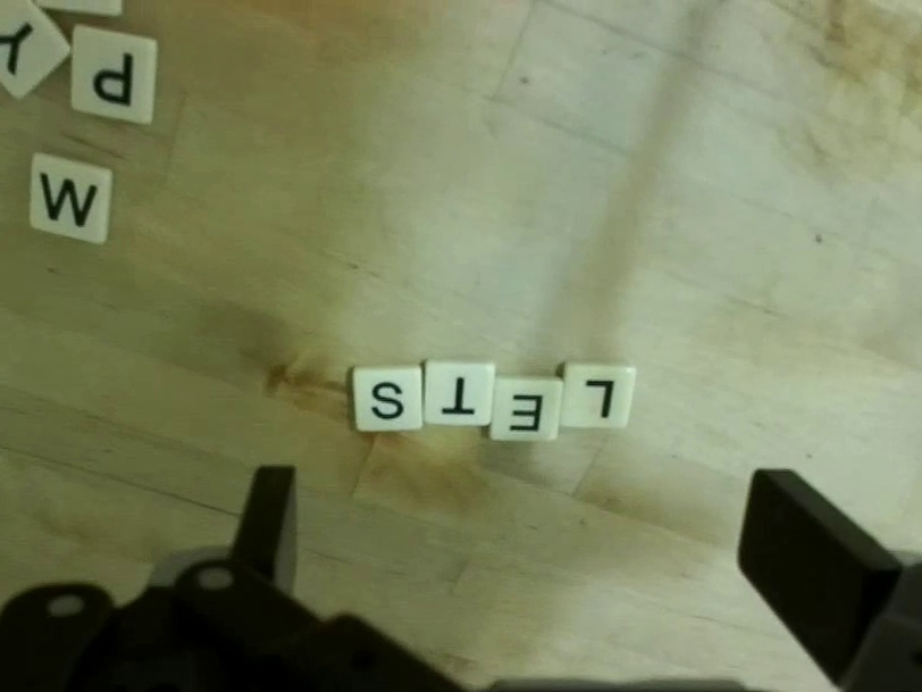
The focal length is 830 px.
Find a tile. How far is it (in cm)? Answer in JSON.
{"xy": [67, 183], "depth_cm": 20.4}
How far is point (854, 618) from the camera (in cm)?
12.6
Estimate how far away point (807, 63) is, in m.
0.19
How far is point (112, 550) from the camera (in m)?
0.26
